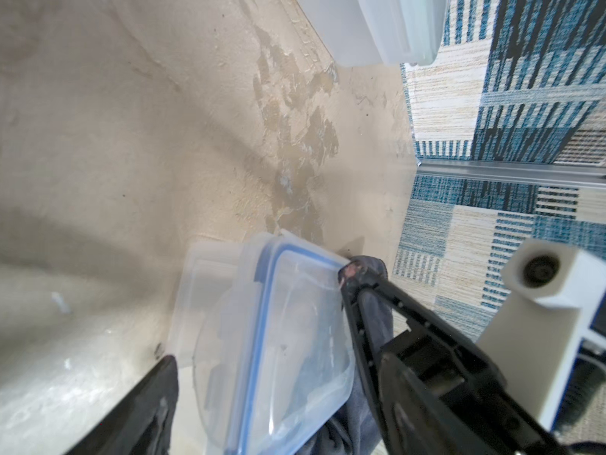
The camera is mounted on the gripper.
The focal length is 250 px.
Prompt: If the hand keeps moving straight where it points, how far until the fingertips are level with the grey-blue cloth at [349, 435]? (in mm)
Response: 72 mm

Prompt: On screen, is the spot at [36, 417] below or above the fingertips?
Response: below

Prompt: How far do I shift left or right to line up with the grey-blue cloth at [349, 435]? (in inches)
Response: right 2.7 in

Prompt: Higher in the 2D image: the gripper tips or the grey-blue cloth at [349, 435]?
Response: the gripper tips

